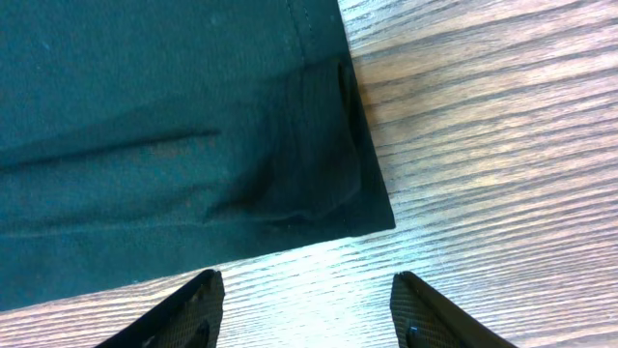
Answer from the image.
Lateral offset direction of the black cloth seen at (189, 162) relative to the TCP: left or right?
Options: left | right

left

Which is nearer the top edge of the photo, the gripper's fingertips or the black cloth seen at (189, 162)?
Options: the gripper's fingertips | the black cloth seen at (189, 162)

the black cloth seen at (189, 162)

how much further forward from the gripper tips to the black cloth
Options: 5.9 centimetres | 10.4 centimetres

5.9 centimetres

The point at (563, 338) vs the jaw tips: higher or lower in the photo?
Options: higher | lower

lower

